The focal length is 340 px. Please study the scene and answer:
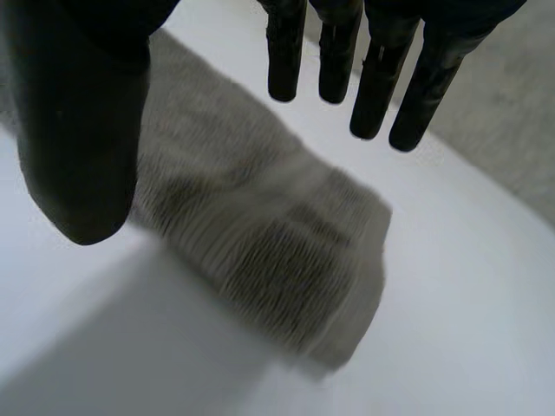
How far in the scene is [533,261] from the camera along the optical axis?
1.458 feet

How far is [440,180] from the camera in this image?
0.49m

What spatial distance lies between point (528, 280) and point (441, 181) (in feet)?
0.54

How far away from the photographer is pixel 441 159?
55.6cm

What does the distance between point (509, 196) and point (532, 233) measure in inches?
3.64

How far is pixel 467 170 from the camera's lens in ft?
1.90

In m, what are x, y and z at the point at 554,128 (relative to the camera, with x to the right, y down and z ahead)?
(0.442, -0.121, 0.534)

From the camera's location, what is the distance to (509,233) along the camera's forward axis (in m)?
0.47

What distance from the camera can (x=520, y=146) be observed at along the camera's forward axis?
1.851 ft

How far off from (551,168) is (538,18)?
232mm

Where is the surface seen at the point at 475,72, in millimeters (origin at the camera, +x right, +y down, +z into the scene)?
(329, -218, 554)

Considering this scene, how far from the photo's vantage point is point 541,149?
553mm

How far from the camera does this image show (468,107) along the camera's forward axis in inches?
22.76

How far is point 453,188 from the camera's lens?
491 mm

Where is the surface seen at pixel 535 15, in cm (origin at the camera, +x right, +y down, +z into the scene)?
(37.8, -27.6, 49.2)

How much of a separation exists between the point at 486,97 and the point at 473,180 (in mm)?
140
